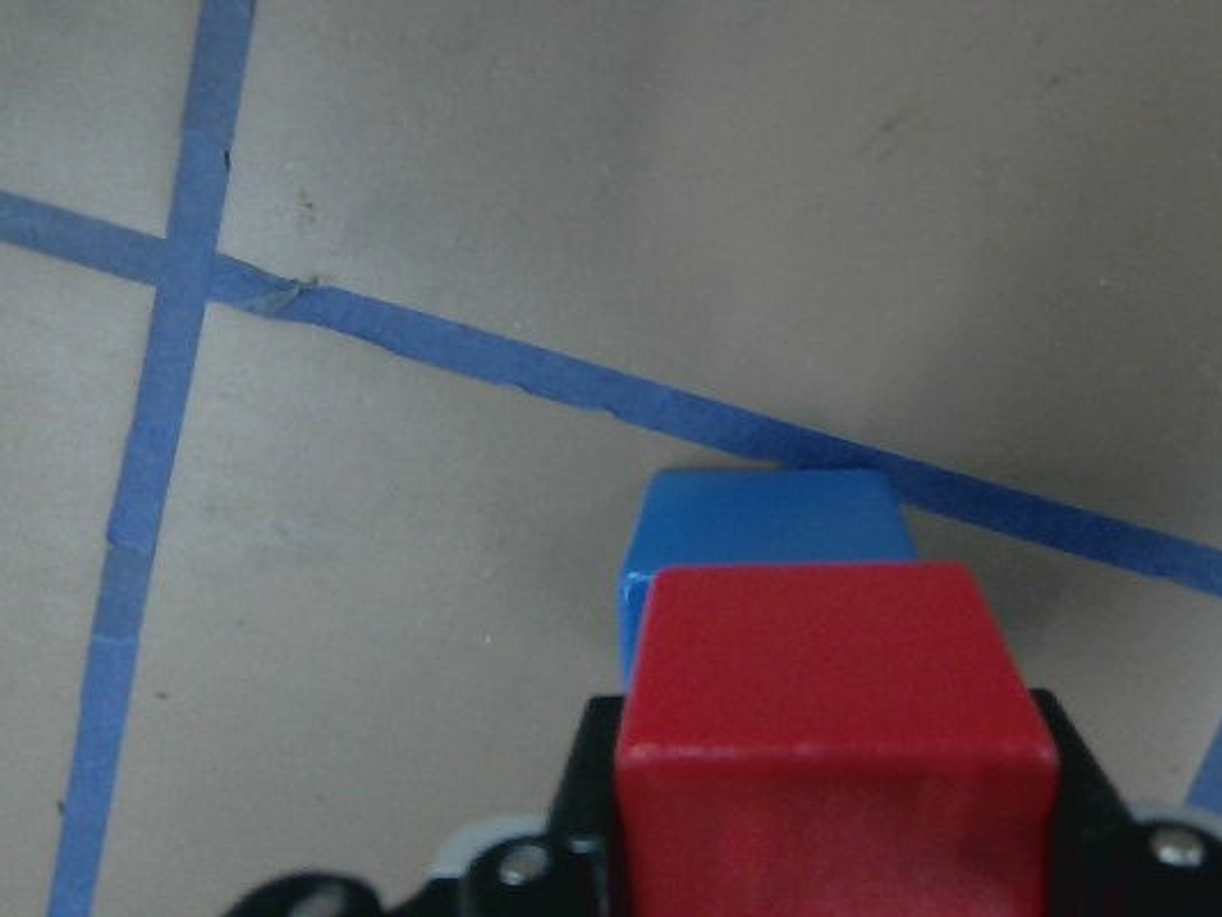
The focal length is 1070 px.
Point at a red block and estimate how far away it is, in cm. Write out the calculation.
Position in the image: (837, 750)
Edges: (620, 740), (1048, 740)
Size in pixels = 1048 - 620 = 428 px
Actual size ≈ 4.9 cm
Distance = focal length * actual size / size in pixels = 1070 * 4.9 / 428 = 12.2 cm
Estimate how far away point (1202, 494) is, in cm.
21.5
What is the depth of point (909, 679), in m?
0.131
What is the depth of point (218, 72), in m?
0.198
